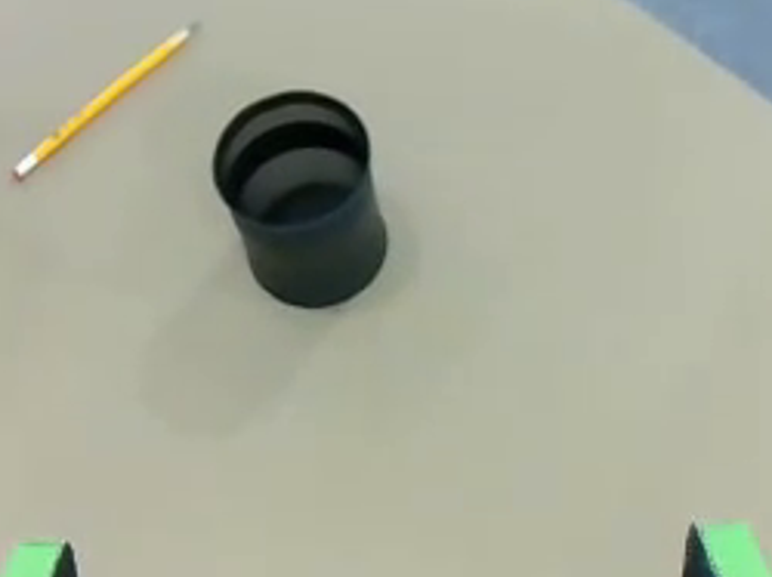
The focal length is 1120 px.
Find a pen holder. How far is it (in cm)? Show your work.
Location: (291, 155)
Edges: (279, 94), (317, 306)
Span in the image = sqrt((317 - 279)^2 + (306 - 94)^2) = 215 px
Real span ≈ 12.0 cm
Distance from the camera = focal length * real span / span in the image = 1120 * 12.0 / 215 = 62.5 cm
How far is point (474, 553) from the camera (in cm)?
56.4
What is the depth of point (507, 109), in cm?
68.4
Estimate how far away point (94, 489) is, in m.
0.602
